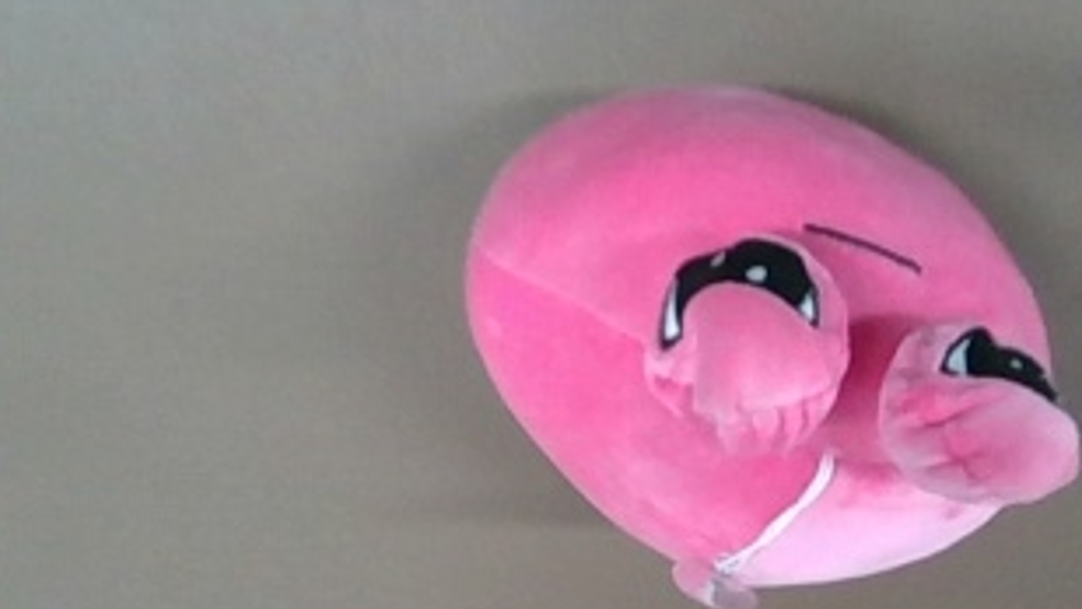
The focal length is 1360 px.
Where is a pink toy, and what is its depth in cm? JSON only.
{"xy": [747, 320], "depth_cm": 31.4}
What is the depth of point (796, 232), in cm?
37.1
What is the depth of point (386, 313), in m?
0.506
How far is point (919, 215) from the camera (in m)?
0.387
